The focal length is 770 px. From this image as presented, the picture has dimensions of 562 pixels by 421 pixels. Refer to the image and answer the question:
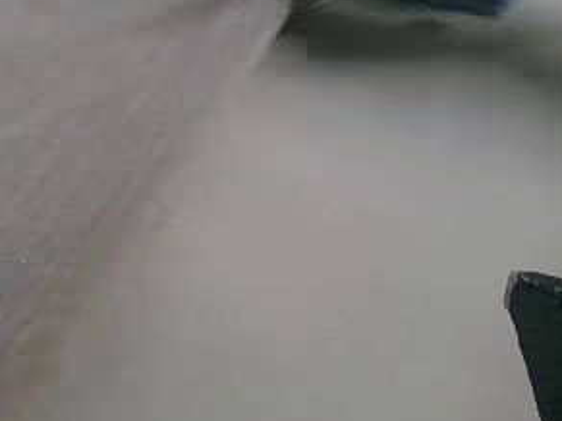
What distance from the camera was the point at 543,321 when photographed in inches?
3.80

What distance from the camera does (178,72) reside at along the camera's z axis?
280 mm

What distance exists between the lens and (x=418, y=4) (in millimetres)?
354

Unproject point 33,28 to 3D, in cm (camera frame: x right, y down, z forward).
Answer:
(-9.6, -7.1, 28.9)

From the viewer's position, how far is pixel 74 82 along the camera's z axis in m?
0.265

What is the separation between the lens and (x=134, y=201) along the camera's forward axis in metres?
0.222

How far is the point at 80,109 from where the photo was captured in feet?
0.831

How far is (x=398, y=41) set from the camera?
0.327 m

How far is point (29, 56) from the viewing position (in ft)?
0.897

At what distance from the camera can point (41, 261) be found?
19.6 centimetres
